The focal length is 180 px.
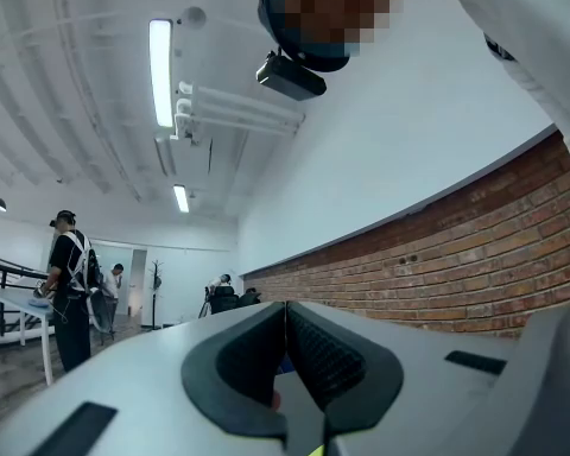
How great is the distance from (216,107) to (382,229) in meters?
1.960

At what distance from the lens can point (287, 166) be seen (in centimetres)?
224.7

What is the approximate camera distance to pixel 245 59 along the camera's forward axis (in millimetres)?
1552

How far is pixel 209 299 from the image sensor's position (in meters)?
2.944

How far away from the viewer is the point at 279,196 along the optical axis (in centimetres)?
242.4

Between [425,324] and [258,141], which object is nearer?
[425,324]

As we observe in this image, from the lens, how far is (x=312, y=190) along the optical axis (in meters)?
1.647

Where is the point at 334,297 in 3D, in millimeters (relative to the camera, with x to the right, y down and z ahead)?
(412, 589, 1439)

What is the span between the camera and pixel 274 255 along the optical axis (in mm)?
2378

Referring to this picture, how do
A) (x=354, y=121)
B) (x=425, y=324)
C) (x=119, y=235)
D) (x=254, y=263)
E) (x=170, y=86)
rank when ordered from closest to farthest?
(x=425, y=324) → (x=354, y=121) → (x=170, y=86) → (x=254, y=263) → (x=119, y=235)

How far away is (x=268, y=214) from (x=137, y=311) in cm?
651.4

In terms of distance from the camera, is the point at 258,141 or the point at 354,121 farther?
the point at 258,141

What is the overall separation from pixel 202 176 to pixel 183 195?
3.181ft

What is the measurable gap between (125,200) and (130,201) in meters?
0.171

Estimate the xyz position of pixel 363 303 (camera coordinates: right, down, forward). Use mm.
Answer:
(545, 531, 1147)

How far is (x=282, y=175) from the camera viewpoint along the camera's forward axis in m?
2.415

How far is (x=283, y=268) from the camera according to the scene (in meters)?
2.460
